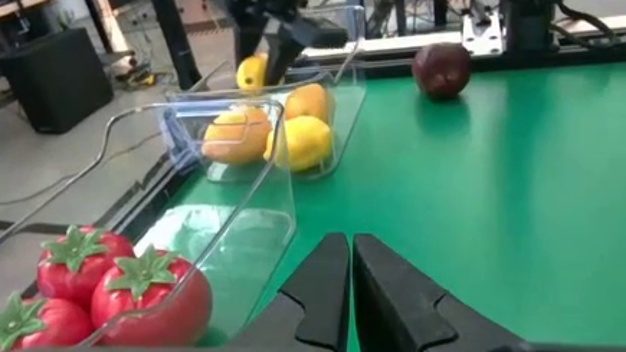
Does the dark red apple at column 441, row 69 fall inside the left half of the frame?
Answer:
no
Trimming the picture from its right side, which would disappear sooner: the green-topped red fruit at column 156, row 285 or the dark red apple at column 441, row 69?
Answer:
the dark red apple
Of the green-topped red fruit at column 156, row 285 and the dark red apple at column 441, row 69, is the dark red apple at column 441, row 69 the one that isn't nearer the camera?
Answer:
yes
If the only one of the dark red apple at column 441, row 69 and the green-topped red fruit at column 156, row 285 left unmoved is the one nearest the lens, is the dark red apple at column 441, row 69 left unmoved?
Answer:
no
